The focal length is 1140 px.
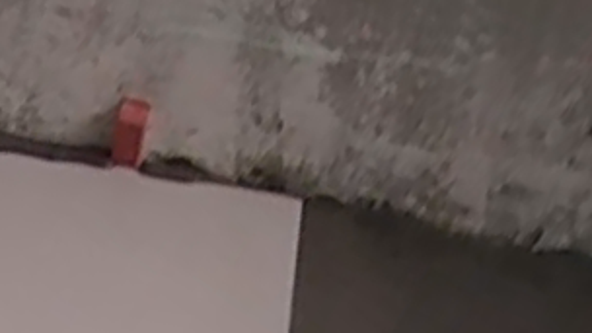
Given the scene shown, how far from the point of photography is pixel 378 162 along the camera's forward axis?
69.8 centimetres

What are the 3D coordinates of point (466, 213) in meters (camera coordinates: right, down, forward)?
(0.103, 0.029, 0.712)

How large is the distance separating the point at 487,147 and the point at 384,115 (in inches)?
2.46

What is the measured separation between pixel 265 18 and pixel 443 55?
3.96 inches

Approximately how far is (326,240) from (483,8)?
16.9cm

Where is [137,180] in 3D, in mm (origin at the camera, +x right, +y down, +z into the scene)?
(-99, 9, 707)

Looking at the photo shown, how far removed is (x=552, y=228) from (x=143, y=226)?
0.25 meters

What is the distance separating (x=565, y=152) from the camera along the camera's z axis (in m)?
0.67

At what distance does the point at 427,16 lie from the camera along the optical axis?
2.066ft

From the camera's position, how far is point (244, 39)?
65.1cm

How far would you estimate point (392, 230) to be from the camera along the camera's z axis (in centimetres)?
71.2

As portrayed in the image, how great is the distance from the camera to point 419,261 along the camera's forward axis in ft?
2.29

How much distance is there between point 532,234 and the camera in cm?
71.0

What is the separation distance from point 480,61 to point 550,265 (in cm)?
14.6

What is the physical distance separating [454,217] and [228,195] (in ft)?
0.46

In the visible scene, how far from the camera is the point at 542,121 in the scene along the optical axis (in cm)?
66.2

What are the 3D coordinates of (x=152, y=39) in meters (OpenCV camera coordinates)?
(-0.083, -0.074, 0.657)

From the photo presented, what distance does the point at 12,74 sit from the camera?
2.225 ft
